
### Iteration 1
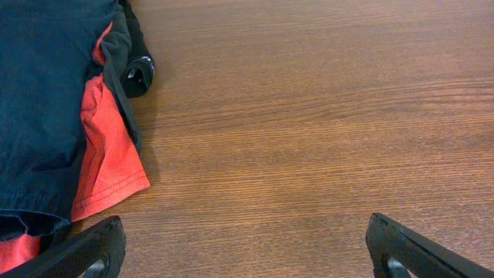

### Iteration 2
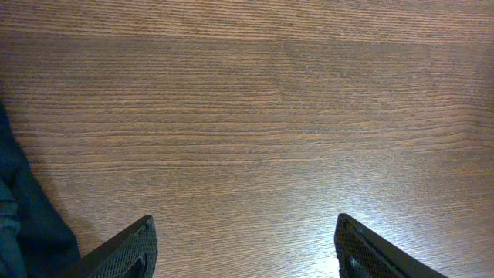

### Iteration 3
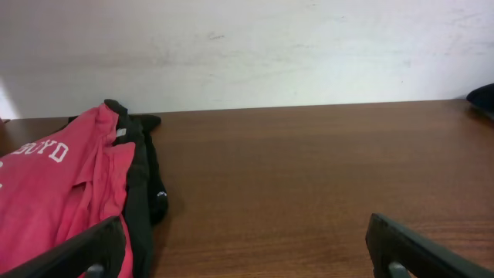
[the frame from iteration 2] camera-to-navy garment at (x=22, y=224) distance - 0.17 m.
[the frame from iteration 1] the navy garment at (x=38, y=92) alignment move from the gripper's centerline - Left 0.20 m, then up 0.01 m.
